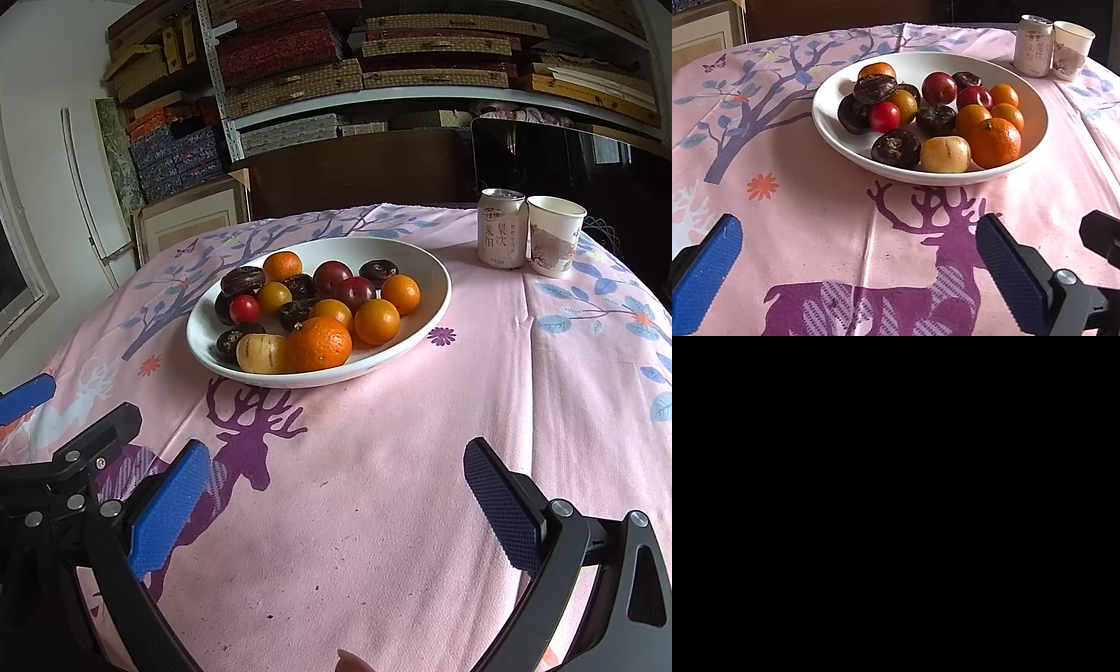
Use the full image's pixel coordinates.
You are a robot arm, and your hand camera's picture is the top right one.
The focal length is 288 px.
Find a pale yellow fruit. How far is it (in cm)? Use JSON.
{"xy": [945, 154], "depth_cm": 20.4}
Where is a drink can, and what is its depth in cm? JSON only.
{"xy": [1034, 45], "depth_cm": 36.1}
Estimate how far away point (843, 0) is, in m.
1.08
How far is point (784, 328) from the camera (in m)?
0.15
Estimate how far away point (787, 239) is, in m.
0.21
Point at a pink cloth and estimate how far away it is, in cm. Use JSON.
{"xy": [816, 204], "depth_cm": 23.5}
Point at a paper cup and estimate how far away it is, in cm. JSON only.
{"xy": [1070, 50], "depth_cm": 33.6}
